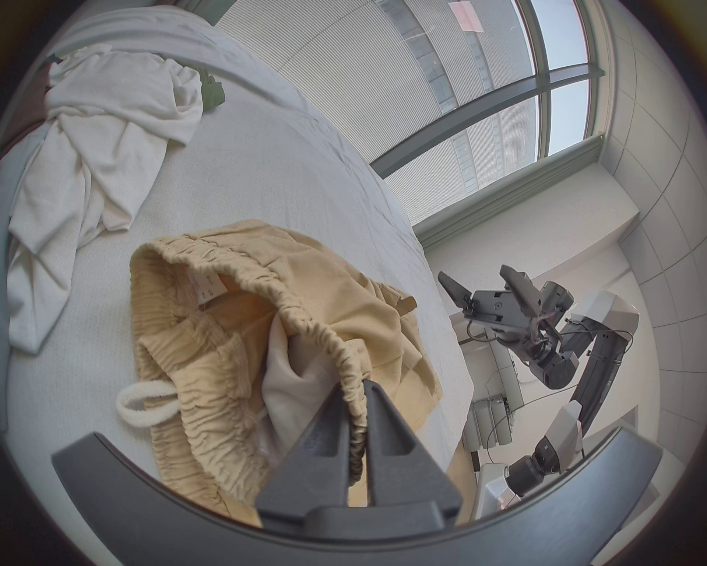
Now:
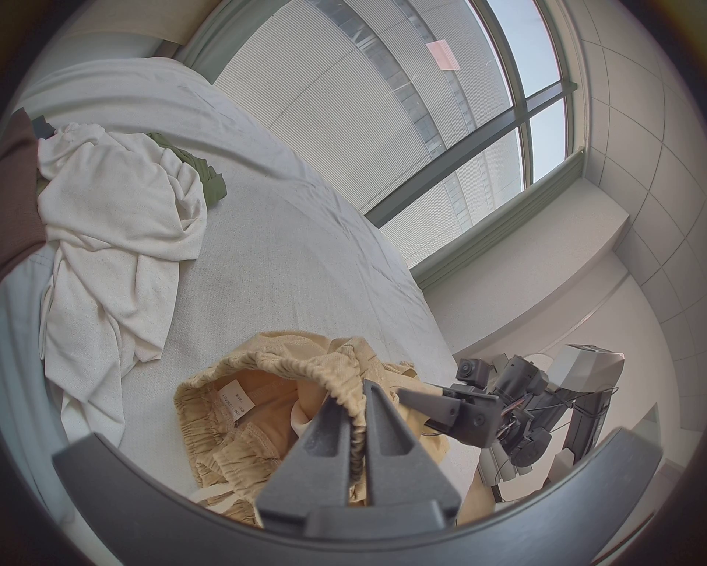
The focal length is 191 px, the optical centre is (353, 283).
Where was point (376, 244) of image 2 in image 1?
[379, 189]
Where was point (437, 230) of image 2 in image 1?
[442, 188]
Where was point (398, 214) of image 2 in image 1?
[403, 166]
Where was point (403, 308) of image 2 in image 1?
[402, 253]
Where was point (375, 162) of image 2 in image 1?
[383, 109]
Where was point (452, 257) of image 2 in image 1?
[454, 218]
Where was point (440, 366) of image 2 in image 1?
[436, 317]
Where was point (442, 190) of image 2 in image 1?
[451, 147]
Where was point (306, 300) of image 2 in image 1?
[301, 210]
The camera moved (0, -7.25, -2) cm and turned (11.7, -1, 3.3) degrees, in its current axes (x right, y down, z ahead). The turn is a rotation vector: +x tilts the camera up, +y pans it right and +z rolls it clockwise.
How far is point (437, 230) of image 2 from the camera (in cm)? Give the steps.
In image 1: (442, 188)
Lens distortion: too large to triangulate
Depth ≈ 164.2 cm
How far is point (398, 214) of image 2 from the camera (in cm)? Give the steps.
In image 1: (403, 166)
Lens distortion: too large to triangulate
Depth ≈ 143.1 cm
